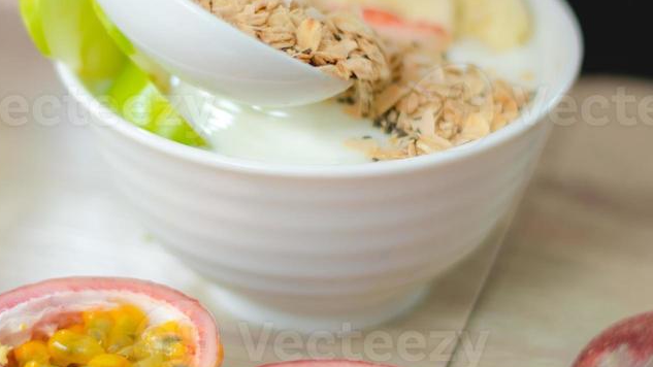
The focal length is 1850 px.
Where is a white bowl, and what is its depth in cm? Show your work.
Location: (339, 206)
Opposite edges: (171, 252), (577, 74)
Apparent span = sqrt((577 - 171)^2 + (252 - 74)^2) = 443 px
True span ≈ 10.6 cm
Distance from the camera = focal length * true span / apparent span = 1850 * 10.6 / 443 = 44.3 cm
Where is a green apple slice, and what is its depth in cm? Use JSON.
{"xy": [94, 48], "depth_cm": 48.0}
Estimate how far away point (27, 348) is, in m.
0.411
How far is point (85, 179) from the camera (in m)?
0.540
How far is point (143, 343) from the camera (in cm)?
41.6
